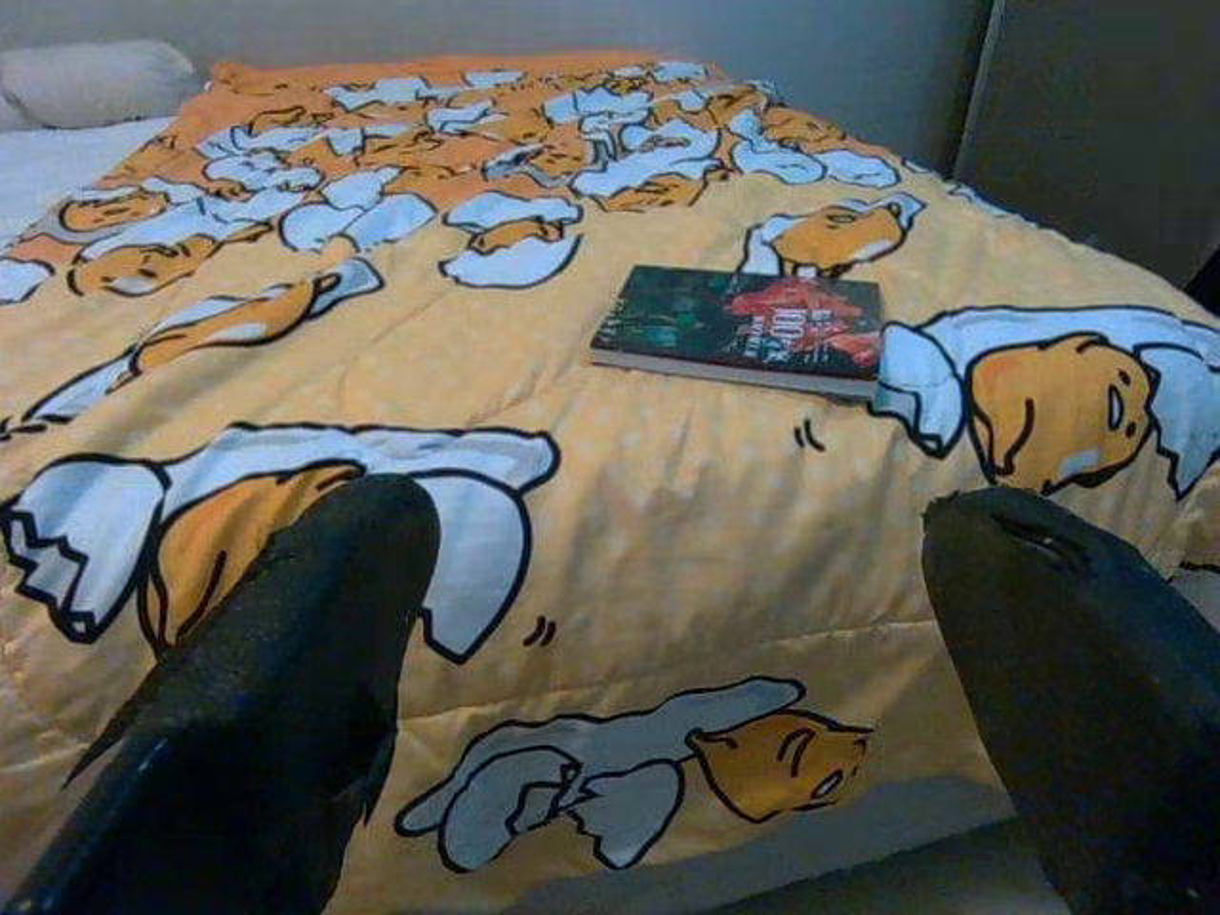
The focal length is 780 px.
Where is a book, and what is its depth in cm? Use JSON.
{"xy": [748, 328], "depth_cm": 57.6}
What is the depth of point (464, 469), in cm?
48.3
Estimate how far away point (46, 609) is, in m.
0.425
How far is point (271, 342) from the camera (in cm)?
58.2
